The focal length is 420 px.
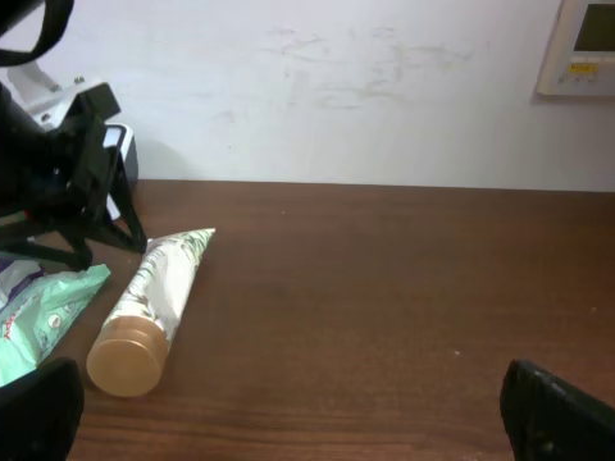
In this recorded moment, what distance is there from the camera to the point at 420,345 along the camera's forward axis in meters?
0.347

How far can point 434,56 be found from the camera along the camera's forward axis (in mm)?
550

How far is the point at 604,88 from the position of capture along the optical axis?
0.575m

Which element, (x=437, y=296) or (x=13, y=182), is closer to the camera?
(x=13, y=182)

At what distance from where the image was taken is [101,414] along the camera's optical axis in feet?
0.890

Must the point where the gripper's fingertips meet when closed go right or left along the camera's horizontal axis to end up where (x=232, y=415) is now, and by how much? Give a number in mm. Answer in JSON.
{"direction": "left", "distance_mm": 46}

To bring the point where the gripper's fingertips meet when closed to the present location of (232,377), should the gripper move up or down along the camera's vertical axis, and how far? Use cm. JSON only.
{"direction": "down", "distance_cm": 7.5}

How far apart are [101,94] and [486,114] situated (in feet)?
1.641

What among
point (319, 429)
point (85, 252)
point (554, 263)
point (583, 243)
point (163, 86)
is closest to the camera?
point (319, 429)

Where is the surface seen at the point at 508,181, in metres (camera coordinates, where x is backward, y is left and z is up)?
(-0.645, -0.304, 0.075)

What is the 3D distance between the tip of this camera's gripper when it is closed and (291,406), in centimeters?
21.2

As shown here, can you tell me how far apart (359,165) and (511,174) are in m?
0.232

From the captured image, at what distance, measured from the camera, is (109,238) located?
0.845 feet

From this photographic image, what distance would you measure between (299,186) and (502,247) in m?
0.286

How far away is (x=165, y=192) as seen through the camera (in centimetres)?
58.2

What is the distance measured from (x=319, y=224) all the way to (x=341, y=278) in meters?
0.114

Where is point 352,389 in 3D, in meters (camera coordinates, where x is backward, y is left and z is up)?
(-0.303, -0.033, -0.116)

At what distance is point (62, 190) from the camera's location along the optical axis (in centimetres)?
21.7

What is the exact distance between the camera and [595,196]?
64.5 centimetres

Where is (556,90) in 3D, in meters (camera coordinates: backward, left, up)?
(-0.573, -0.336, 0.190)

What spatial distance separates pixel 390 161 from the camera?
62.2 cm

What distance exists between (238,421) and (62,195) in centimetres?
17.9

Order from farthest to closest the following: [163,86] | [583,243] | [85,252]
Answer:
1. [163,86]
2. [583,243]
3. [85,252]

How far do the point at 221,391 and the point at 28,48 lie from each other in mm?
525

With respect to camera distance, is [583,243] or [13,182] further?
[583,243]

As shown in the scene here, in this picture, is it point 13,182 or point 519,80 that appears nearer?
point 13,182

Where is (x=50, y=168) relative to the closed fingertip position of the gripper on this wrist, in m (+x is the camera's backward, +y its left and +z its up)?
(-0.136, 0.143, 0.070)
